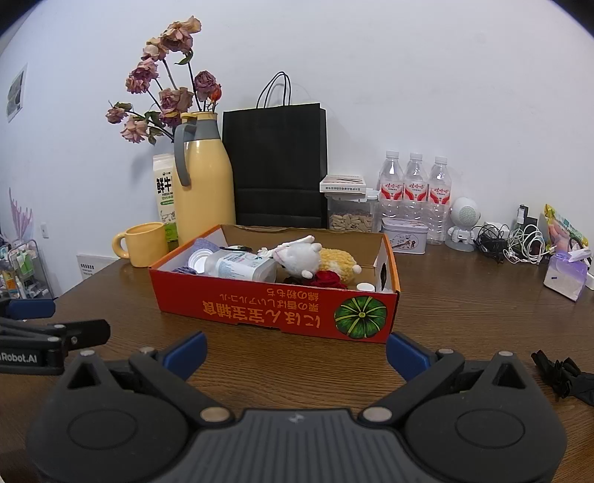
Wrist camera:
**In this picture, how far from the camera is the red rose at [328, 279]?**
368 millimeters or so.

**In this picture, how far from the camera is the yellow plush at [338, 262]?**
409 millimeters or so.

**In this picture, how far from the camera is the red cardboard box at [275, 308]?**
317 millimeters or so.

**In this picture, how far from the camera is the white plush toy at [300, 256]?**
359 millimeters or so.

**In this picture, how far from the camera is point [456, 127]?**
556 millimeters or so.

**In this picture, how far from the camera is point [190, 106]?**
535 millimeters or so.

